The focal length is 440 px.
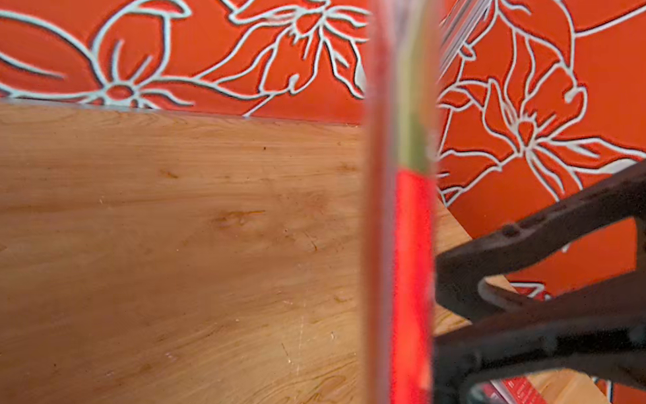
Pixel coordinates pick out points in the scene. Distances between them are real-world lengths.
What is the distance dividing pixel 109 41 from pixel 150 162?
0.384ft

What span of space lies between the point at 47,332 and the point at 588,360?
1.061ft

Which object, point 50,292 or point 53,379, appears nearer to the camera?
point 53,379

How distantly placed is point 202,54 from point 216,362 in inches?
12.98

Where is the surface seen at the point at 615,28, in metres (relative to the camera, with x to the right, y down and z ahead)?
(0.403, -0.225, 0.549)

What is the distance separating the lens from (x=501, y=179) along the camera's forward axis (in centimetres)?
68.9

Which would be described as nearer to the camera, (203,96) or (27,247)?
(27,247)

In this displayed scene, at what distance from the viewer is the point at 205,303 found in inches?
14.69

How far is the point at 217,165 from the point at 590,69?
51.6cm

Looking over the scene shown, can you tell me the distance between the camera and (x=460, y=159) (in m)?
0.742

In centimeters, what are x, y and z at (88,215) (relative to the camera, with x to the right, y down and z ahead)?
(-17.9, 0.9, 38.4)

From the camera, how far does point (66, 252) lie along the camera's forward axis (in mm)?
354

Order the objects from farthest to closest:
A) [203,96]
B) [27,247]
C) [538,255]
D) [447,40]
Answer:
1. [447,40]
2. [203,96]
3. [27,247]
4. [538,255]

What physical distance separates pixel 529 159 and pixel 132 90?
0.543 meters

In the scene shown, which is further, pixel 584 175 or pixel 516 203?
pixel 516 203

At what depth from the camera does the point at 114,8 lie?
1.468 ft

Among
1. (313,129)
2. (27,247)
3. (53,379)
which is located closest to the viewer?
(53,379)

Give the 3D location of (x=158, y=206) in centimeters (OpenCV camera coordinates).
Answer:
(-14.0, 0.3, 42.3)

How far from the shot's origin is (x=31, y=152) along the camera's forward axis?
405 mm

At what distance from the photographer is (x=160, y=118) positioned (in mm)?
512

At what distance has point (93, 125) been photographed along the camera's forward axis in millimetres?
458

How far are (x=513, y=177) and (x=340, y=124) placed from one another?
0.967 ft

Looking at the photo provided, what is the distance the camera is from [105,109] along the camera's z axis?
0.482 m
